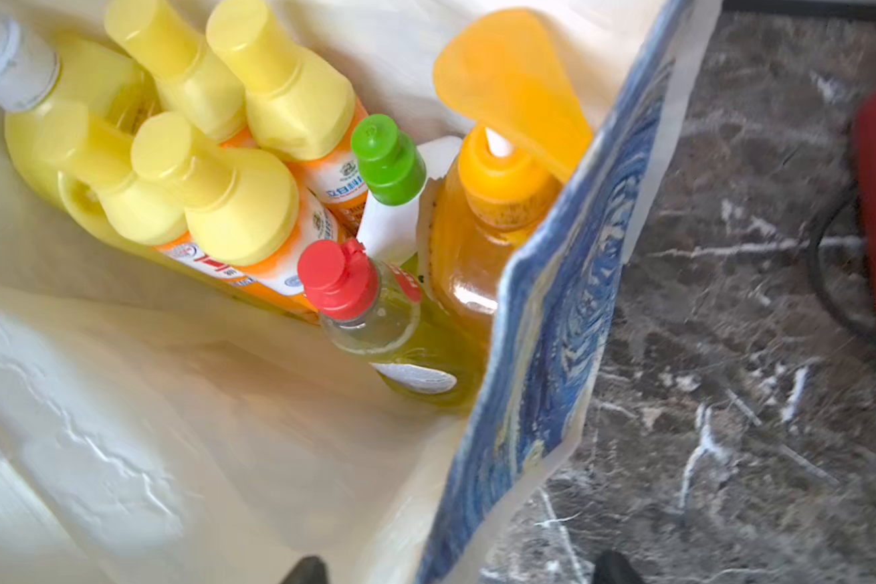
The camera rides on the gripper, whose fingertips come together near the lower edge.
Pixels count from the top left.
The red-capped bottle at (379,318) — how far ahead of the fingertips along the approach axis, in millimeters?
114 millimeters.
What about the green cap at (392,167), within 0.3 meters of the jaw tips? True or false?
True.
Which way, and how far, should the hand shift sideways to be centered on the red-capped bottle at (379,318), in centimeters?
Looks like 3.7 centimeters left.
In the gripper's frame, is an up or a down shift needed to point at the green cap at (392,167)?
Move the gripper up.
